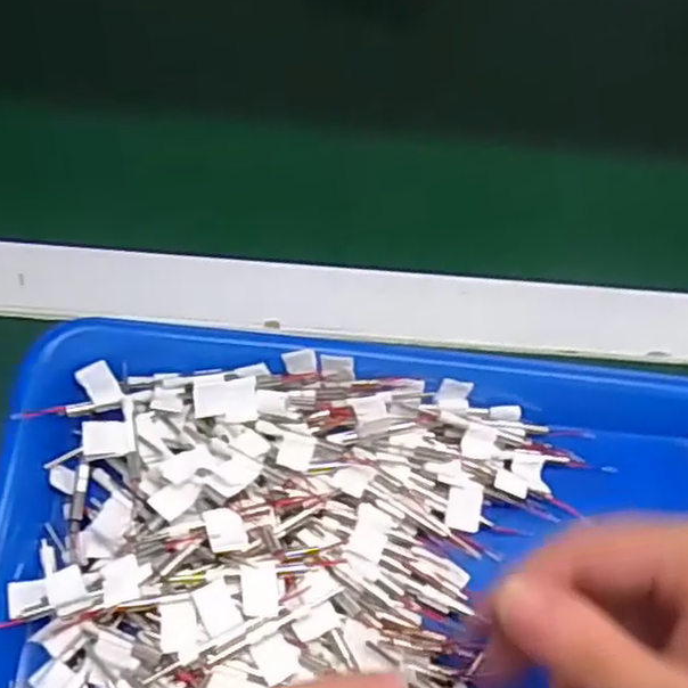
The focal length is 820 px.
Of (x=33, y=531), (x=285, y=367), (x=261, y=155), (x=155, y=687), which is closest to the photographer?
(x=155, y=687)

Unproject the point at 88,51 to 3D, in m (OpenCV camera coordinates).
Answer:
(-0.190, -0.216, 0.612)

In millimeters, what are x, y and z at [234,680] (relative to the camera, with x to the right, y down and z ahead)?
(-41, 125, 294)

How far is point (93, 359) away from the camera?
0.352 metres

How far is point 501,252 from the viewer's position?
2.125 ft

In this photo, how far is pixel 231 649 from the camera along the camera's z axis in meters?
0.297

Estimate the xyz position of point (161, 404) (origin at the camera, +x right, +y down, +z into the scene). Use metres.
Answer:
(-0.080, 0.027, 0.352)

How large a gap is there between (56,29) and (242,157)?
0.532 feet

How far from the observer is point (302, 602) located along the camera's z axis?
30.8 centimetres

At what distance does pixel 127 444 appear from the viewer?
335 millimetres

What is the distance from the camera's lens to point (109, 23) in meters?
0.606

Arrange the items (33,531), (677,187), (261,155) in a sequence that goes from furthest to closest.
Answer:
(261,155) > (677,187) > (33,531)

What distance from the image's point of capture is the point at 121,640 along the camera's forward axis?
0.299 meters

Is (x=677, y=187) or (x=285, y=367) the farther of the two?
(x=677, y=187)

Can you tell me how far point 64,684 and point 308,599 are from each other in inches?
3.84

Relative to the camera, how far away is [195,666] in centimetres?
29.4

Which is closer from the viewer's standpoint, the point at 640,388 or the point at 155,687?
the point at 155,687

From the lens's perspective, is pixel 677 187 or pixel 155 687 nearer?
pixel 155 687

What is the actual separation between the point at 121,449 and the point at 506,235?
0.397 m

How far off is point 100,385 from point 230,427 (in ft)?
0.200

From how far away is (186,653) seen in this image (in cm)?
29.4

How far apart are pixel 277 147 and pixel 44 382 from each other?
1.208ft

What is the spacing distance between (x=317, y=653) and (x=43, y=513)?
0.416 feet
